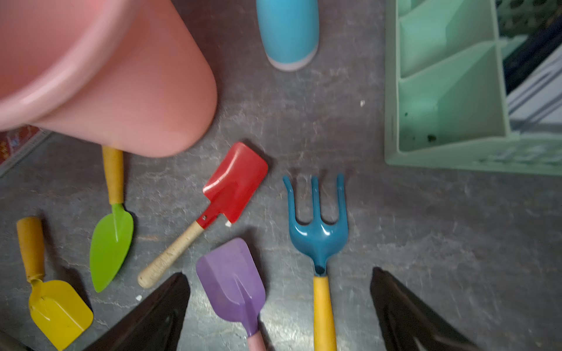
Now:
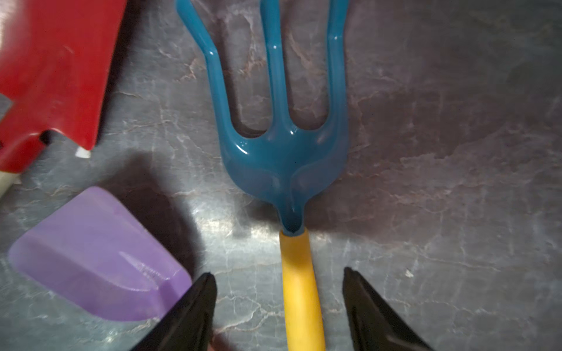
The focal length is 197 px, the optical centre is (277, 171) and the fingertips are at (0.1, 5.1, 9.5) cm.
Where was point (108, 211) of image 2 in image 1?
[238, 251]
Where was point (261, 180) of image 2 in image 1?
[306, 246]
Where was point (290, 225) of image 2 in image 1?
[319, 271]
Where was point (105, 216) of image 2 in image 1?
[236, 253]
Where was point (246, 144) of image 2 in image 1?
[300, 228]
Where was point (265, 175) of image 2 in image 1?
[307, 244]
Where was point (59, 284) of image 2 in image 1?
[206, 286]
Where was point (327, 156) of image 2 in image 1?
[337, 238]
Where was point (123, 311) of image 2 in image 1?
[224, 313]
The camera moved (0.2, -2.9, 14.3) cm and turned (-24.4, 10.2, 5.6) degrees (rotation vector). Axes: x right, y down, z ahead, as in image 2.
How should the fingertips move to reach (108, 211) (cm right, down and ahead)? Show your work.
In image 1: (238, 251)
Lens distortion: small
Corrected for the turn = (238, 251) rotated by (24.4, -10.2, -5.6) degrees = (208, 170)
Parallax in x = 208 - 108 = 100 px
Pixels from centre = 208 - 277 = -69 px
Depth = (focal length * move right - pixels from centre * move ahead) / parallax = (197 * 0.2 - (-69) * 14.3) / 100 = (39.4 - (-986.7)) / 100 = 1026.1 / 100 = 10.3 cm
Right of the camera = (x - centre x) * depth / focal length = (108 - 277) * 10.3 / 197 = -8.8 cm
Down from the camera = (y - centre y) * depth / focal length = (211 - 171) * 10.3 / 197 = 2.1 cm
Offset = (right, down, depth) - fingertips = (-8.8, 2.1, 10.3) - (0.1, 5.1, 9.5) = (-8.9, -3.0, 0.8) cm
Would closing now pinch that exact spot? no
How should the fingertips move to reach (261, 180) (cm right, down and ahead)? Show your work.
In image 1: (306, 246)
Lens distortion: small, but non-square pixels can throw off triangulation
Estimated depth ≈ 10.9 cm
Right of the camera = (x - centre x) * depth / focal length = (261 - 277) * 10.9 / 197 = -0.9 cm
Down from the camera = (y - centre y) * depth / focal length = (180 - 171) * 10.9 / 197 = 0.5 cm
Offset = (right, down, depth) - fingertips = (-0.9, 0.5, 10.9) - (0.1, 5.1, 9.5) = (-1.0, -4.6, 1.4) cm
Would closing now pinch that exact spot? no
